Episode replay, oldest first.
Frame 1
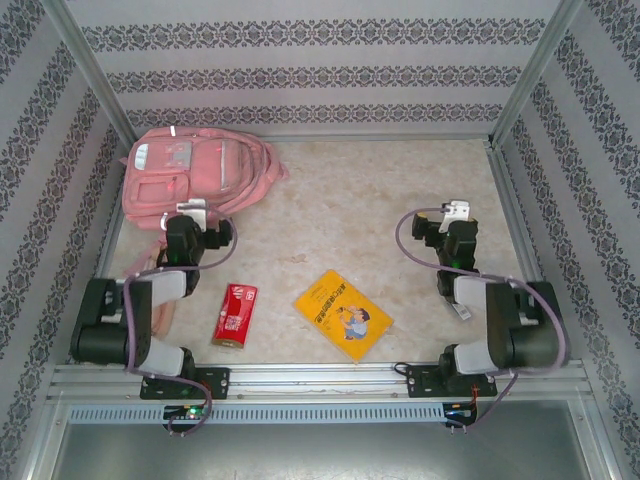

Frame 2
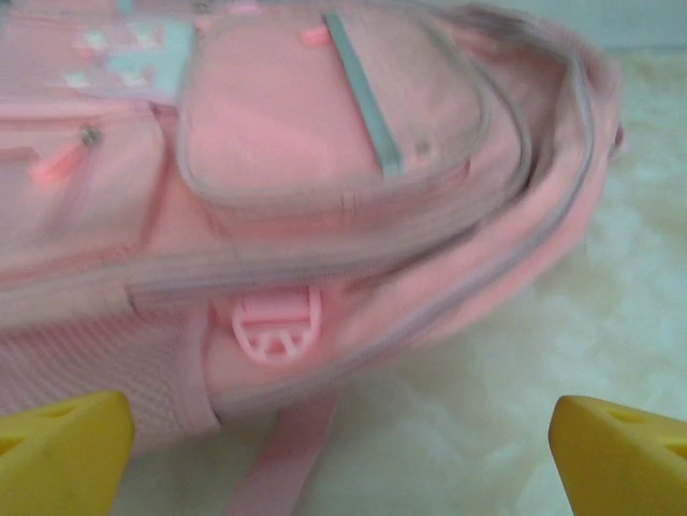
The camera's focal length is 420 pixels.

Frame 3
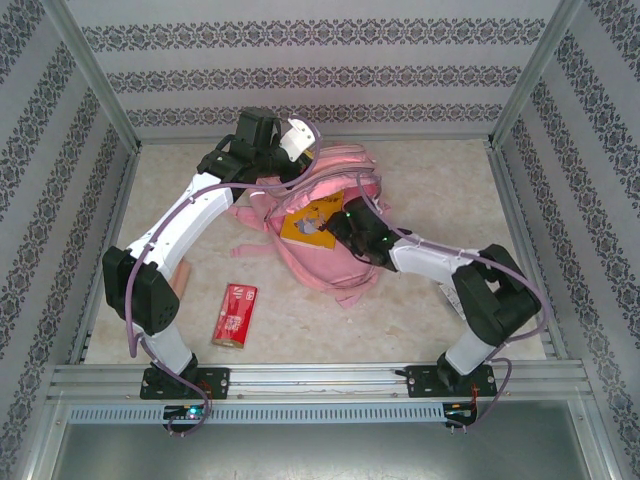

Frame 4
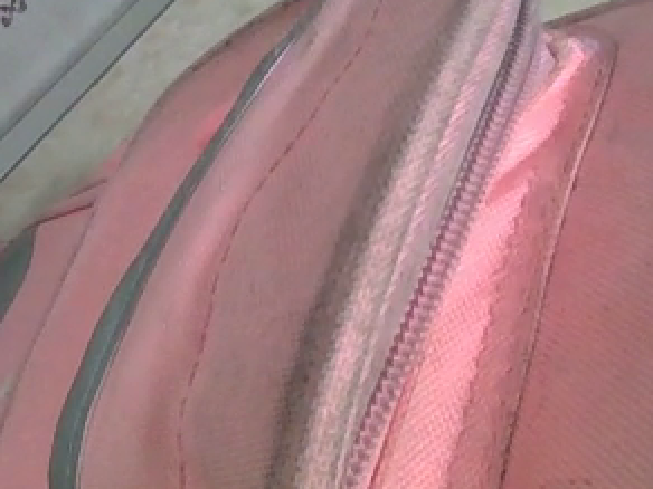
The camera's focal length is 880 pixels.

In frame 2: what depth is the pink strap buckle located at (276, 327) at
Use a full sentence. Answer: The pink strap buckle located at (276, 327) lies at roughly 152 mm from the camera.
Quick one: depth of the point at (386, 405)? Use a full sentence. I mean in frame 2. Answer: From the lens, the point at (386, 405) is about 184 mm away.
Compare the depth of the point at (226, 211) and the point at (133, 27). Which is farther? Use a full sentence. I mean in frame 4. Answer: Comparing the point at (133, 27) and the point at (226, 211), the more distant object is the point at (133, 27).
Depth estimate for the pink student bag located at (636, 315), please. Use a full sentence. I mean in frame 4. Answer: In camera coordinates, the pink student bag located at (636, 315) has a depth of 115 mm.
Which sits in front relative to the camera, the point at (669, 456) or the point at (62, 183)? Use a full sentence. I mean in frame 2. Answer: For the point at (669, 456) versus the point at (62, 183), closer to the camera is the point at (669, 456).
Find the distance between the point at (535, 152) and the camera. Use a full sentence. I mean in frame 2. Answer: The point at (535, 152) appears at a camera distance of 204 mm.
